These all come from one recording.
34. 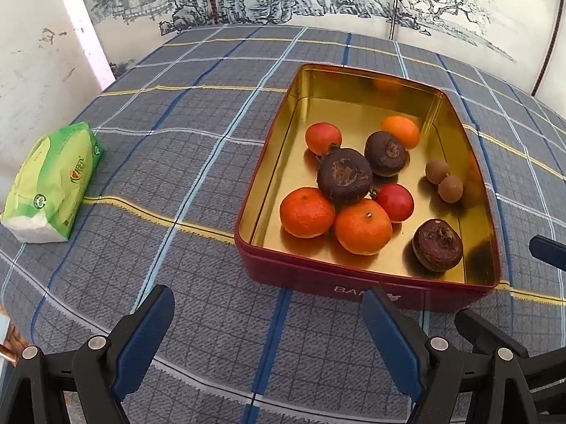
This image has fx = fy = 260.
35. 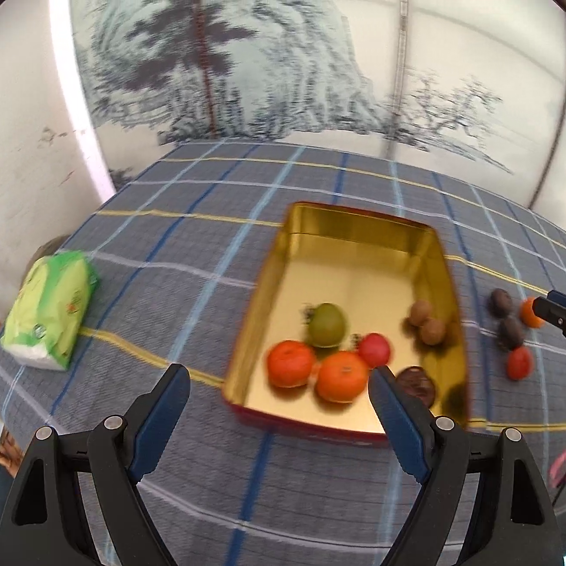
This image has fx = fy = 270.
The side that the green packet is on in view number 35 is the left.
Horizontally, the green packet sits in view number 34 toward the left.
